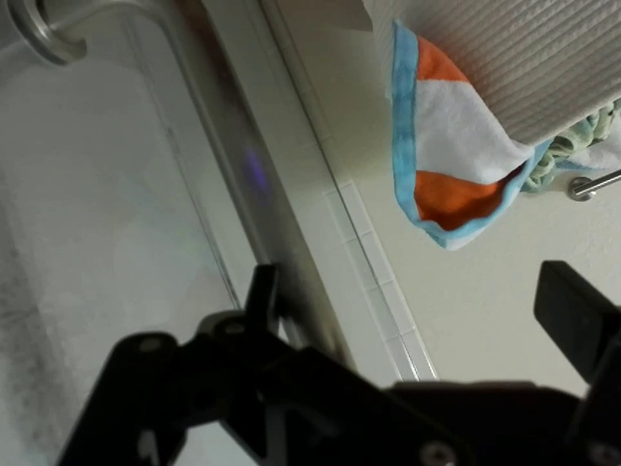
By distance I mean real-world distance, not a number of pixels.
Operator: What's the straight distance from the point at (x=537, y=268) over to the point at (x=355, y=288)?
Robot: 36.6cm
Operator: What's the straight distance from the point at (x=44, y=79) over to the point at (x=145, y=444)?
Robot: 18.4cm
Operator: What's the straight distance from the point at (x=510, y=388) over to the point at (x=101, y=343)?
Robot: 17.1cm
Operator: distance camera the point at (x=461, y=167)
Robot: 44.7cm
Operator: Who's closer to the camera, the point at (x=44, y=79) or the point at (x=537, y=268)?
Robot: The point at (x=44, y=79)
